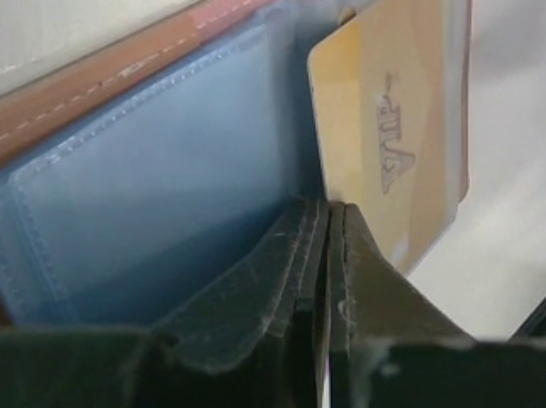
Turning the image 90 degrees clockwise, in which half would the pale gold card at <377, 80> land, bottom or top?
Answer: bottom
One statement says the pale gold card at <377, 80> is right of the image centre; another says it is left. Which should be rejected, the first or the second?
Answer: the second
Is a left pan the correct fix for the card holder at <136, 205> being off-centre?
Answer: yes
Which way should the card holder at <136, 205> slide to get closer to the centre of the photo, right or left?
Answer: right
